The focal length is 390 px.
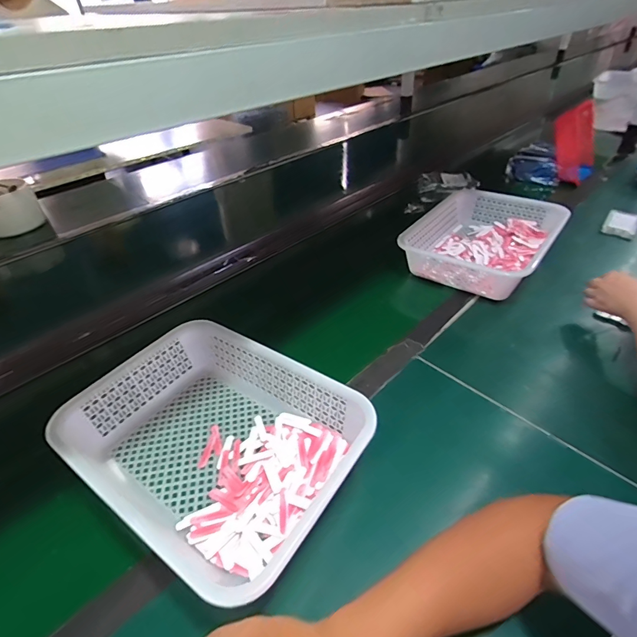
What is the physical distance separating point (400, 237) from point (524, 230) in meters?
0.341

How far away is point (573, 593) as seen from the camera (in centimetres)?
30.9

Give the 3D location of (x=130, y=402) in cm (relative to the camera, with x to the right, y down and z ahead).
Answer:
(-27.9, 12.4, 57.5)

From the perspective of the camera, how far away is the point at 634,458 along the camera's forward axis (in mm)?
521

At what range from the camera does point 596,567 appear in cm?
29.5

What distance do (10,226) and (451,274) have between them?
1191 mm

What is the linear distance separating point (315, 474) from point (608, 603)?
0.295 meters

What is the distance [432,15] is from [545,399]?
1.759 feet

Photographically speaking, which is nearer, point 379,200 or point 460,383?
point 460,383

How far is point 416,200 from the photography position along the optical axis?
1.175 meters

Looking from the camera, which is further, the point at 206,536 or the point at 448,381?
the point at 448,381

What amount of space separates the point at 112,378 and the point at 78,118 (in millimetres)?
1962

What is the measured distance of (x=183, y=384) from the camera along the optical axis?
630 millimetres

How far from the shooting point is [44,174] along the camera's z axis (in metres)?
1.529

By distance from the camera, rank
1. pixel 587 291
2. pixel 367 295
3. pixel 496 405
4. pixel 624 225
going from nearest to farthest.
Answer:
pixel 496 405, pixel 587 291, pixel 367 295, pixel 624 225

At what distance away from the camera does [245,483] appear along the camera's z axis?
0.486 m

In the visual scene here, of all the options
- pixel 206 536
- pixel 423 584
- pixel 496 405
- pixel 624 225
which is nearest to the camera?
pixel 423 584

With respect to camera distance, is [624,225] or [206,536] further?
[624,225]

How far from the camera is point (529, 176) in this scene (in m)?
1.275

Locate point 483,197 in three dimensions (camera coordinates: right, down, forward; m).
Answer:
(0.426, -0.311, 1.002)

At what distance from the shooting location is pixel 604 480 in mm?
494

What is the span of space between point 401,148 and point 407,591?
86.39 inches

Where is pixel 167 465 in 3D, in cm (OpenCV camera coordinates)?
(-20.3, 19.8, 52.4)
